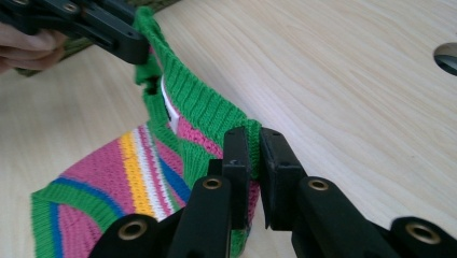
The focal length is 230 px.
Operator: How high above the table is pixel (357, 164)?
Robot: 0.0 cm
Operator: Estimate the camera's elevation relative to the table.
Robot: 20.8 cm
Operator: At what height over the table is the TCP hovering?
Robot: 10.4 cm
